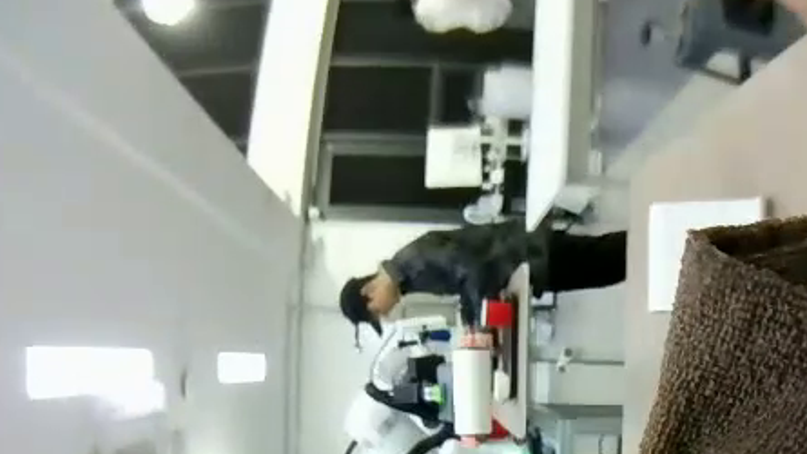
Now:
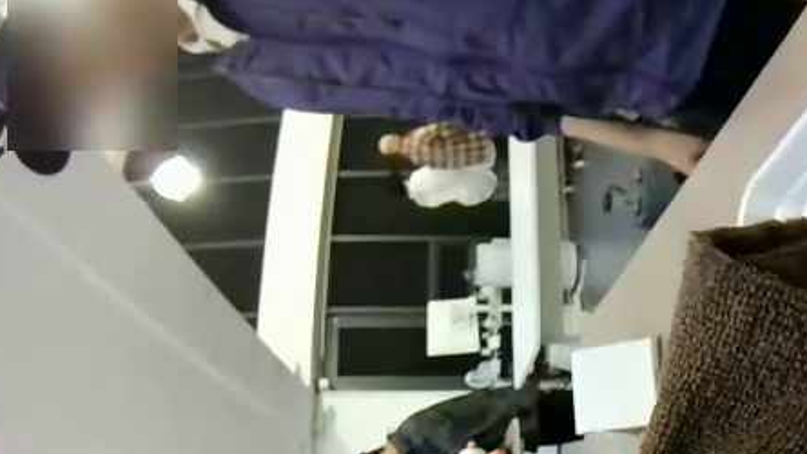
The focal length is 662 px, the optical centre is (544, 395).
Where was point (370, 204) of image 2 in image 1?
[374, 27]
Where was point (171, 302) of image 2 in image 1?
[154, 131]
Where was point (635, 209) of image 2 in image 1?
[675, 47]
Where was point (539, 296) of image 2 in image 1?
[563, 133]
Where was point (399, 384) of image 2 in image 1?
[394, 214]
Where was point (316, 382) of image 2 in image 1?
[306, 211]
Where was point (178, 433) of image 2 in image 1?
[159, 270]
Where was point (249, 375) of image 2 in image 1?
[236, 205]
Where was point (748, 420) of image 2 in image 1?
on the gripper
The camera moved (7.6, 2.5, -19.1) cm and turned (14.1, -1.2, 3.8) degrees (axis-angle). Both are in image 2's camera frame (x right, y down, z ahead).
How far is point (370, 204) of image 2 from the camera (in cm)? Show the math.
Same point in image 1: (374, 27)
Lens distortion: too large to triangulate
Estimated depth ≈ 587.1 cm
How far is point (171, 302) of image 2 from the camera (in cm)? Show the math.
Same point in image 1: (154, 131)
Lens distortion: too large to triangulate
Estimated depth ≈ 304.4 cm
